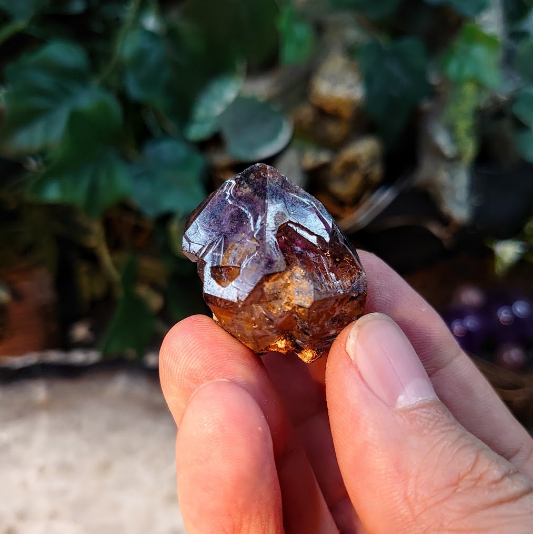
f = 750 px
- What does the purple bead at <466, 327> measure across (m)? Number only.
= 0.012
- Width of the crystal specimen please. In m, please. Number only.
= 0.029
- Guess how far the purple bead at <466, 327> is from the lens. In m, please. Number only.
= 0.191
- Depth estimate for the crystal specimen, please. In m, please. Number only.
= 0.113
